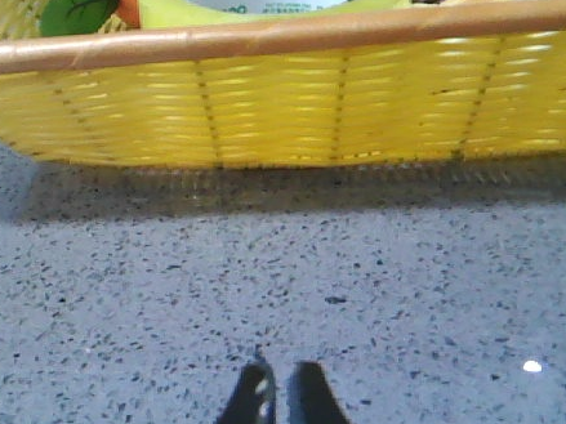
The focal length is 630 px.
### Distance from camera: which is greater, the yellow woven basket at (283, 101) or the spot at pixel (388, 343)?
yellow woven basket at (283, 101)

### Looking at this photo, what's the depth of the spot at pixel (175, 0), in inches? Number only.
9.9

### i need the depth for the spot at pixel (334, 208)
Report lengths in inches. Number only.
9.2

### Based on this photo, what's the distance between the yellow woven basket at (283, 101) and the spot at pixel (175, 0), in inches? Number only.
2.9

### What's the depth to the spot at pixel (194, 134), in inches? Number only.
8.9

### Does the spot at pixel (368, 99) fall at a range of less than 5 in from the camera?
no

